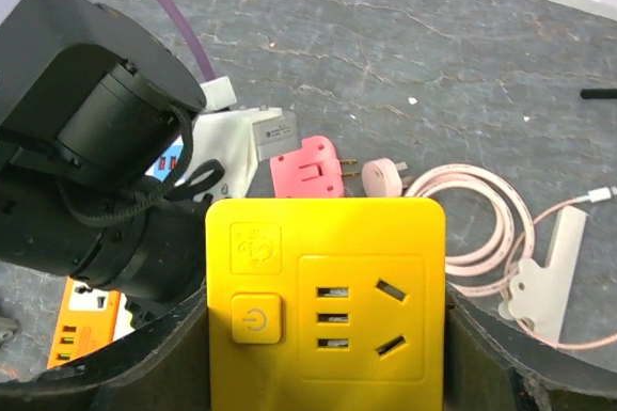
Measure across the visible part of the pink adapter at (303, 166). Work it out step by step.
Physical span ≈ 6.1 cm
Opposite edges: (270, 166), (341, 166)
Span in the image = 341 - 270 = 71 px
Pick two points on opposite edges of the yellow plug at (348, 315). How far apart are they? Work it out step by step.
Physical span ≈ 5.7 cm
Opposite edges: (209, 315), (443, 315)
Span in the image = 443 - 209 = 234 px
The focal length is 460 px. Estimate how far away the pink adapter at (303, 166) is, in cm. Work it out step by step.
Distance from the camera = focal length * physical span / span in the image = 460 * 6.1 / 71 = 39.5 cm
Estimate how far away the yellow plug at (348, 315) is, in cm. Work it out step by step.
Distance from the camera = focal length * physical span / span in the image = 460 * 5.7 / 234 = 11.2 cm
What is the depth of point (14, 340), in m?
0.41
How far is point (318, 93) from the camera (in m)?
0.43
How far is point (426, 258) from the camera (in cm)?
11.1
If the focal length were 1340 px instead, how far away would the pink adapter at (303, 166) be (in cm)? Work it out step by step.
Distance from the camera = focal length * physical span / span in the image = 1340 * 6.1 / 71 = 115.1 cm
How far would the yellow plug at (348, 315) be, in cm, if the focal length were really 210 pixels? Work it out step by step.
Distance from the camera = focal length * physical span / span in the image = 210 * 5.7 / 234 = 5.1 cm
